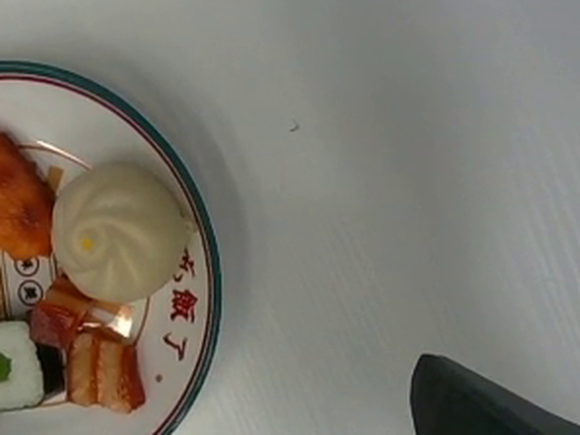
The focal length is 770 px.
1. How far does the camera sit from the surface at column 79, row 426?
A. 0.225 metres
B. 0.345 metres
B
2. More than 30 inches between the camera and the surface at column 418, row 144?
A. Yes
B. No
B
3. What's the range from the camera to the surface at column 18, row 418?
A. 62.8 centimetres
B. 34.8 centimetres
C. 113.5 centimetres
B
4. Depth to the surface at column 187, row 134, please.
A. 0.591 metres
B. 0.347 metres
B
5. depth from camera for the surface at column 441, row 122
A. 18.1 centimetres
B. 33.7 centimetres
B
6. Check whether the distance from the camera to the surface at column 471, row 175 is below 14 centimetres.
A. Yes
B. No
B
